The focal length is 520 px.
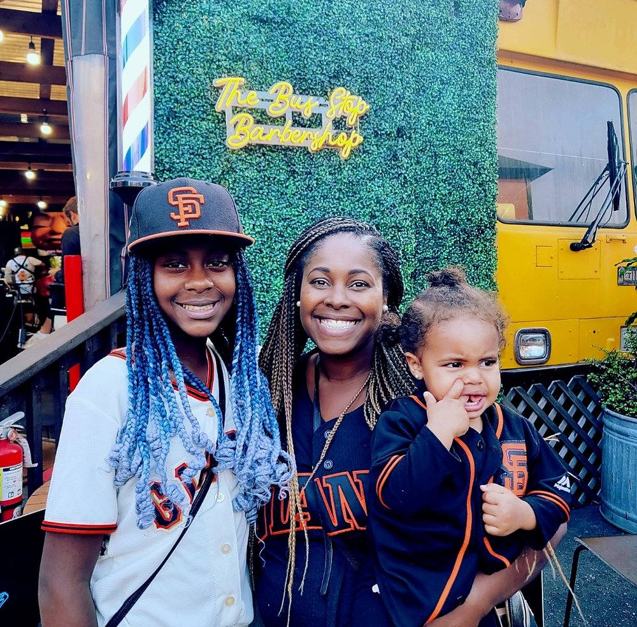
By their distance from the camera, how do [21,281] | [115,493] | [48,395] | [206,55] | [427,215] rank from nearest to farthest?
[115,493] < [206,55] < [427,215] < [48,395] < [21,281]

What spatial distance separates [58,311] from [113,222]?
173 cm

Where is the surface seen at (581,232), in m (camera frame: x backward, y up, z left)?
(-4.07, 0.63, -2.05)

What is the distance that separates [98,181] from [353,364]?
81.1 inches

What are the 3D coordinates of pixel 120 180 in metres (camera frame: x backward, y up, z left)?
(-2.69, 0.68, 1.02)

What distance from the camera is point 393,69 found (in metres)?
3.85

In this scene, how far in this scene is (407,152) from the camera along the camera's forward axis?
155 inches

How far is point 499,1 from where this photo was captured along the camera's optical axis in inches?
157

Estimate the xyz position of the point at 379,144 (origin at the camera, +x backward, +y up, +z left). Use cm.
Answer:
(-387, 125, -45)

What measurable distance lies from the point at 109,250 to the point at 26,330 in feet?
22.8

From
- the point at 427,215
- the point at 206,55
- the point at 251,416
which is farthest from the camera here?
the point at 427,215

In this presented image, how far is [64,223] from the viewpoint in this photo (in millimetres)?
11523

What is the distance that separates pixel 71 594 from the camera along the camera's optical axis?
126 cm

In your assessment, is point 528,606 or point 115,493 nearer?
point 115,493

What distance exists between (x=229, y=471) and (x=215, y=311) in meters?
0.47

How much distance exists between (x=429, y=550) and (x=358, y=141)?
2.97m

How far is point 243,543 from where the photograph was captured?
1.57m

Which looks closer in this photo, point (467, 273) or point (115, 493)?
point (115, 493)

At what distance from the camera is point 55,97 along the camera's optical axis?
7.38 m

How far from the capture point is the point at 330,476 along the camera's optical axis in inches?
64.1

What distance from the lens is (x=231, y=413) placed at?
159cm

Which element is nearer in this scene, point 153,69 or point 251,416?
point 251,416

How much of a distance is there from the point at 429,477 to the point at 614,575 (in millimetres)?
2797
